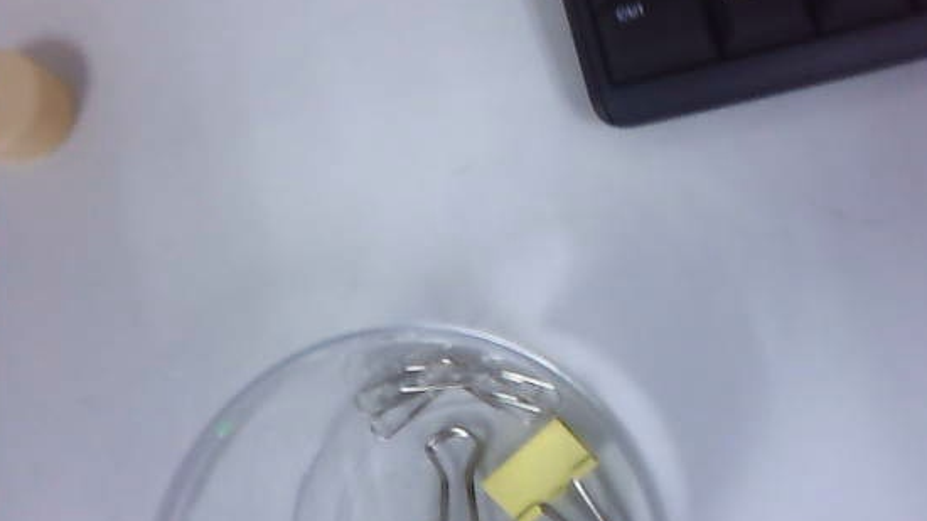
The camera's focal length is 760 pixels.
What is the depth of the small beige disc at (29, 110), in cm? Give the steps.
Actual size ≈ 3.2 cm
Endpoints: (29, 54), (29, 159)
Size in the image = 159 - 54 = 105 px
Distance = focal length × actual size / size in the image = 760 × 3.2 / 105 = 23.2 cm
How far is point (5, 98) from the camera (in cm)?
22.5
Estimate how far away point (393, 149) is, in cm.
21.5
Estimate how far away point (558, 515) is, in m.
0.20
